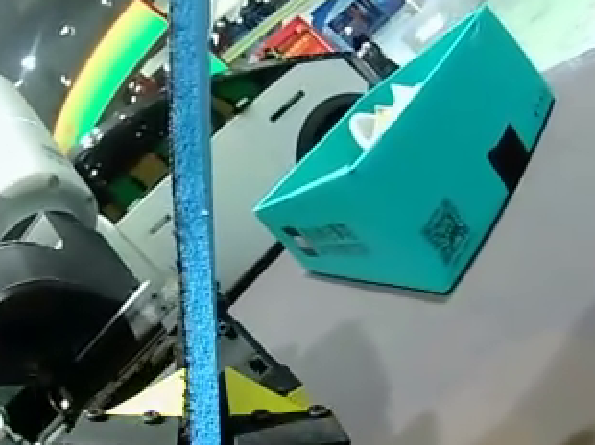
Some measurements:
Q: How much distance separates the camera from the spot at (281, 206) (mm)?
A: 510 millimeters or so.
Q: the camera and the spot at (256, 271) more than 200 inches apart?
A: No.
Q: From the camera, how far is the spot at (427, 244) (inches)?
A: Around 13.0 inches.
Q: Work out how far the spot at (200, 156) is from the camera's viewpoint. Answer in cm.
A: Somewhere near 7.6 centimeters.
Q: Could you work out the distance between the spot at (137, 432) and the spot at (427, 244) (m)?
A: About 0.295 meters, straight-line.
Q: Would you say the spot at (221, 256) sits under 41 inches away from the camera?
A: No.
